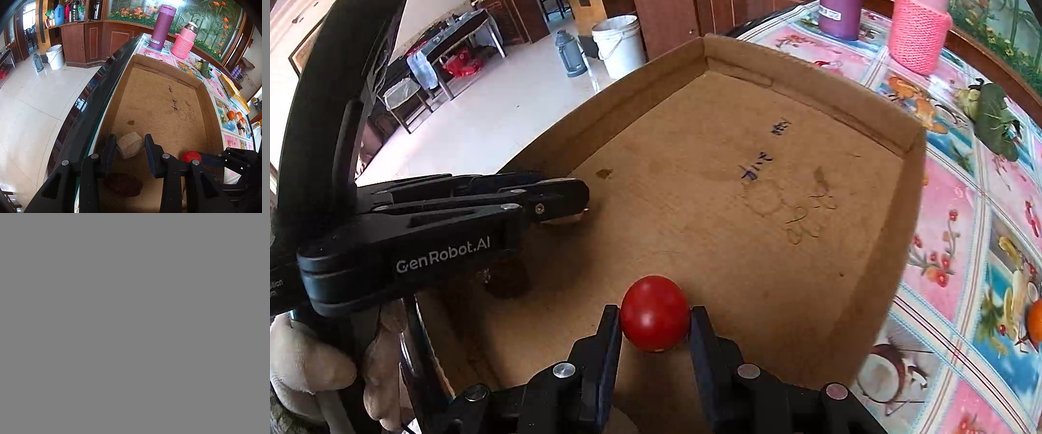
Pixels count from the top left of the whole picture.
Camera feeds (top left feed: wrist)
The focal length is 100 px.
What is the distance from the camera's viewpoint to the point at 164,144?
0.143 meters

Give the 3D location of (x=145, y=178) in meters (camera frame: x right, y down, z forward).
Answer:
(0.020, 0.090, 0.111)

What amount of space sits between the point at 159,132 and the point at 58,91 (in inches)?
53.11

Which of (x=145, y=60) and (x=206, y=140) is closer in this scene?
(x=206, y=140)

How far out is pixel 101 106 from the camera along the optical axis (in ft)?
0.530

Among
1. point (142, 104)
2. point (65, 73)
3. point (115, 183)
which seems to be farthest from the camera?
point (65, 73)

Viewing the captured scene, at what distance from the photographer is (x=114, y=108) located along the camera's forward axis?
0.142m

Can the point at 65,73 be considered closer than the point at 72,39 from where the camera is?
No

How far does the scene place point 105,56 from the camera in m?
1.303

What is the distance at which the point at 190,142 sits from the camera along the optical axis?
0.152 metres

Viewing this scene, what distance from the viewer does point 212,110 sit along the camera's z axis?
0.172 meters

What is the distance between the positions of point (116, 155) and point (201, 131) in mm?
176

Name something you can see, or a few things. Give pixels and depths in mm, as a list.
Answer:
- cardboard tray (163,105): 186 mm
- dark brown fruit (123,185): 90 mm

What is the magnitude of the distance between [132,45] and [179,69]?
0.208 metres

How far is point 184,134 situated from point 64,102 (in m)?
1.192

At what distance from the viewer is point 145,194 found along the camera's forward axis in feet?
0.320

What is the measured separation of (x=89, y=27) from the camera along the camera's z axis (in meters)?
0.856

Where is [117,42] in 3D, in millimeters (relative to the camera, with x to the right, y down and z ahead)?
(-176, -891, 1109)
